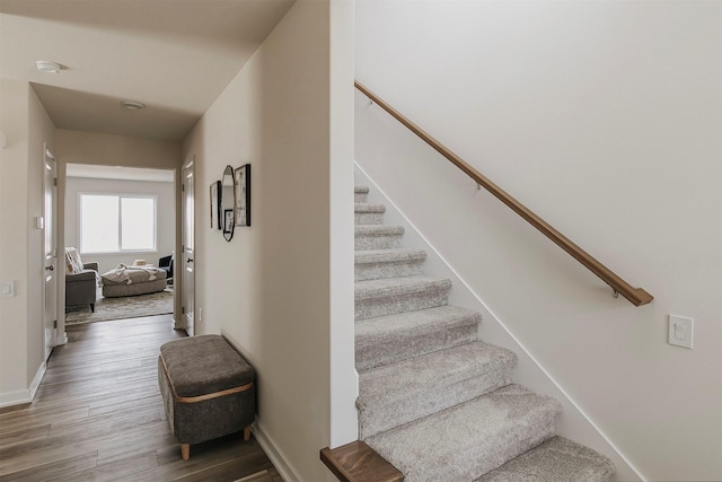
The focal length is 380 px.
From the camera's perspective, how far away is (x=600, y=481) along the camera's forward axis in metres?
1.64

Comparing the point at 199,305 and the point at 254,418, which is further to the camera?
the point at 199,305

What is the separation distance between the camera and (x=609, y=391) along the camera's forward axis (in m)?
1.77

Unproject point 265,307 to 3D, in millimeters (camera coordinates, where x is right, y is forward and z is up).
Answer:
(-581, 2320, -406)

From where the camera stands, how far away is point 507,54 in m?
2.25

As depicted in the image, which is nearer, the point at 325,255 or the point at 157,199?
the point at 325,255

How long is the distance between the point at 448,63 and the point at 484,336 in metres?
1.86

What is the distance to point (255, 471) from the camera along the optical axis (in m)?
2.13

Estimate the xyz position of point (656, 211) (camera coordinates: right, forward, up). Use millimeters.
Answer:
(1248, 1609, 124)

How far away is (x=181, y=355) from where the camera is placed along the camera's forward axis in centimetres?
260

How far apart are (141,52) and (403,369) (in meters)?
2.53

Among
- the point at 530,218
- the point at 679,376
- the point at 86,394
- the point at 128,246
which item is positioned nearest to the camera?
the point at 679,376

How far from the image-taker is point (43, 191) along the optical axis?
11.5 ft

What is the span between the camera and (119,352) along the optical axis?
4141 millimetres

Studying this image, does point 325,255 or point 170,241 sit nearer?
point 325,255

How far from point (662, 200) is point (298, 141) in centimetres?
164

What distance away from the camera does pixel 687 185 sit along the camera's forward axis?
4.96ft

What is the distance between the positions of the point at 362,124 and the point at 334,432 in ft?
8.83

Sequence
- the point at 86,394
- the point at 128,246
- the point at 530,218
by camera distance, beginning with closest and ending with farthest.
the point at 530,218
the point at 86,394
the point at 128,246

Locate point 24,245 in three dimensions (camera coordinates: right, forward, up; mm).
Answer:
(-2598, 2936, -35)

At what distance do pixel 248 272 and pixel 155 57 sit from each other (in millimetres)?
1553

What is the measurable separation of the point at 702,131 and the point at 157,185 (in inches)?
416

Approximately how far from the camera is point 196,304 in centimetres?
414
